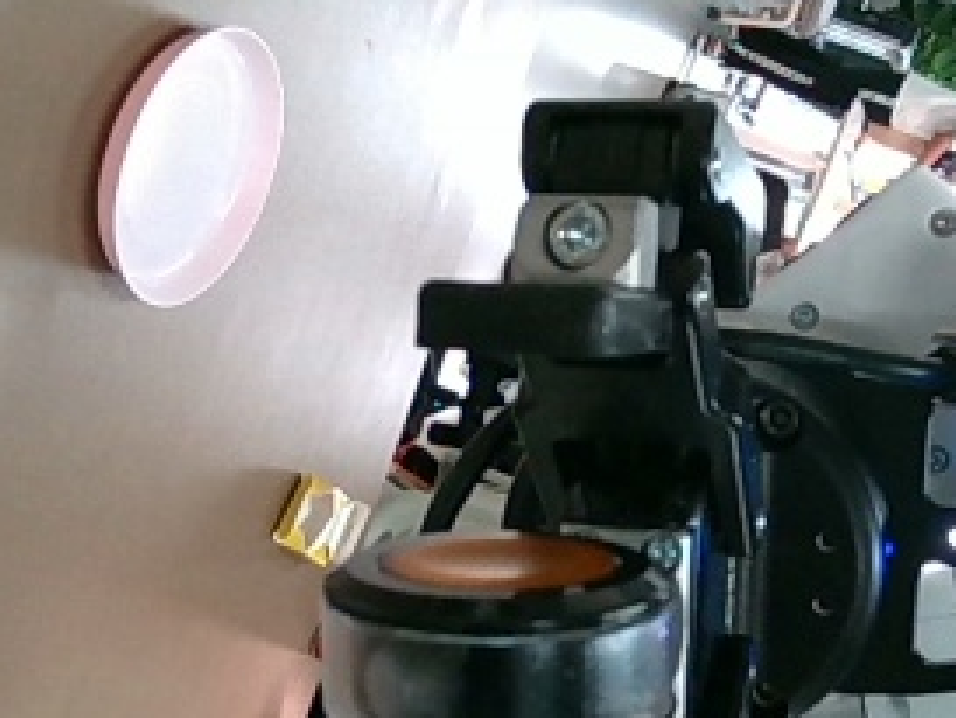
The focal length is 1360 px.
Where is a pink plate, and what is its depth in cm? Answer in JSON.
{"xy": [190, 162], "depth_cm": 86.2}
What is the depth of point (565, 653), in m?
0.143
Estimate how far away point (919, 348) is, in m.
0.274
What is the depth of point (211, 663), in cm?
126.2
